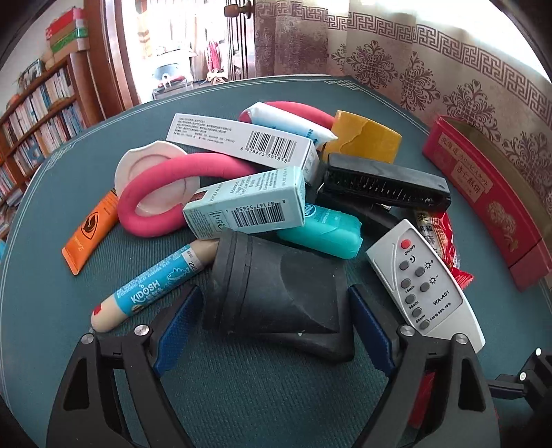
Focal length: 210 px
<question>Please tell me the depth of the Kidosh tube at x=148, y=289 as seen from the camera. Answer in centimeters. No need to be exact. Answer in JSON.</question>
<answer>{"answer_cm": 10}</answer>
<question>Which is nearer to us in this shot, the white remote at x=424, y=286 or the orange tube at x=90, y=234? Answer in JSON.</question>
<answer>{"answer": "white remote"}</answer>
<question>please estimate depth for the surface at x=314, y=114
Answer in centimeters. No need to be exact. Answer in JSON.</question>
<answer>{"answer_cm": 17}</answer>
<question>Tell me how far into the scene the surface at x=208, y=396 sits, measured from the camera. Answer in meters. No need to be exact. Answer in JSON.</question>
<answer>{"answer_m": 0.08}</answer>
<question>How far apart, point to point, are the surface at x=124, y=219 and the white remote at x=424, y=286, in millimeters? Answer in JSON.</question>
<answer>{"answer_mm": 198}</answer>
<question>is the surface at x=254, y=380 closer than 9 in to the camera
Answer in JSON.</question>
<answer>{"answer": true}</answer>
